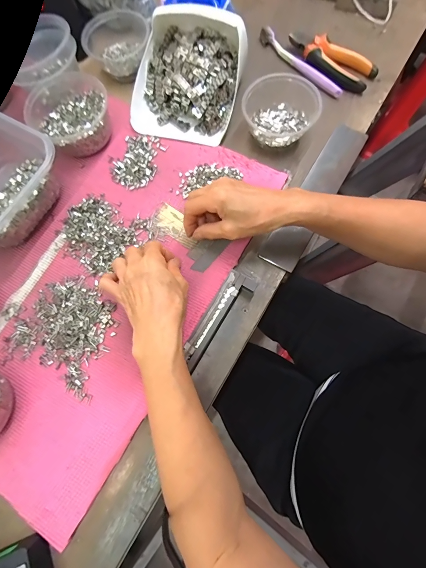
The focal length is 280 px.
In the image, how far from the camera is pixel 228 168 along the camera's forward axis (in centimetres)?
40.5

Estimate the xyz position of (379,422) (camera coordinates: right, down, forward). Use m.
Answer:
(0.167, 0.138, 0.282)

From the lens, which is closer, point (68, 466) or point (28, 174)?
point (68, 466)

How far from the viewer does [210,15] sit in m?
0.389

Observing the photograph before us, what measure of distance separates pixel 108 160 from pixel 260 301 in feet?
1.022

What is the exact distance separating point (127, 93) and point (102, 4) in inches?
5.64

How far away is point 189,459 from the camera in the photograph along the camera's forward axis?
0.828 ft

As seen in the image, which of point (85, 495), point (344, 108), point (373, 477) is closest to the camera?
point (373, 477)

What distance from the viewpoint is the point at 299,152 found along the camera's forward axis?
42.1 centimetres

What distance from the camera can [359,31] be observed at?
47.5 centimetres

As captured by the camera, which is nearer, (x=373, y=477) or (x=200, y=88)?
(x=373, y=477)

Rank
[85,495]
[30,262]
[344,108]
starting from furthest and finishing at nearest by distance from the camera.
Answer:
[344,108] > [30,262] > [85,495]

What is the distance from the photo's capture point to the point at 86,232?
393 millimetres

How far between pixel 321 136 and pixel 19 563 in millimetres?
629

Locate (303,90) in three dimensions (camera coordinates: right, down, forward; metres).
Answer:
(0.129, -0.275, 0.400)

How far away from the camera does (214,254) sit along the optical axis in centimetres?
37.9

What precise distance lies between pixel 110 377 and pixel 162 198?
0.824ft

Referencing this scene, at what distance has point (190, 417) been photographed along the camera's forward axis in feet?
0.862

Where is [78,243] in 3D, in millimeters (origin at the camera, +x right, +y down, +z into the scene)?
(-187, -57, 391)

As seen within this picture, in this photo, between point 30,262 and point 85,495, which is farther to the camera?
point 30,262

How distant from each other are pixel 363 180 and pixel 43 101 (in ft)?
2.769

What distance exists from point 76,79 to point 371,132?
1141mm

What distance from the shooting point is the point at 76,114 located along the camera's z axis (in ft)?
1.402
